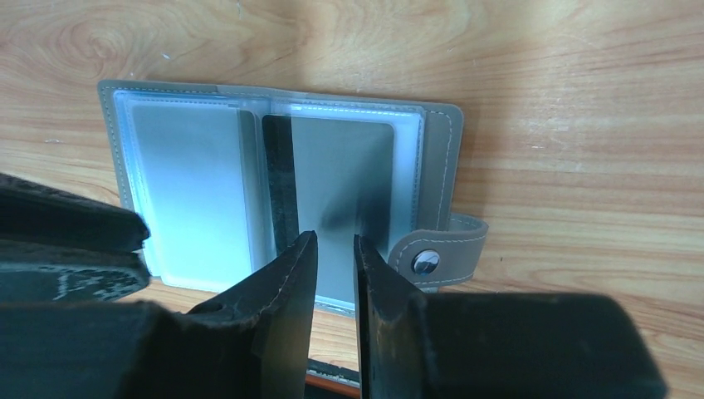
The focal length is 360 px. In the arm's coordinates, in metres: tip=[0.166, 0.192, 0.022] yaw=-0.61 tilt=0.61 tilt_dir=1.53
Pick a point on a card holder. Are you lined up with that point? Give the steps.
Card holder: pixel (252, 165)
Going straight down, the gripper lands at: (338, 236)
Error right in the image ≈ -0.037 m
Error up in the image ≈ 0.029 m
Image right, in the arm's axes = (cos(yaw), sin(yaw)) = (cos(-0.61), sin(-0.61)) = (0.820, -0.573)
Image up, in the arm's axes = (-sin(yaw), cos(yaw)) = (0.573, 0.820)
Move = error right × image right + error up × image up = -0.037 × (0.820, -0.573) + 0.029 × (0.573, 0.820) = (-0.014, 0.045) m
New position = tip + move = (0.166, 0.192) + (-0.014, 0.045) = (0.152, 0.237) m
Length of the move = √((-0.014)² + 0.045²) = 0.047 m
Lined up (within 0.02 m)? 0.047 ≥ 0.02, so no
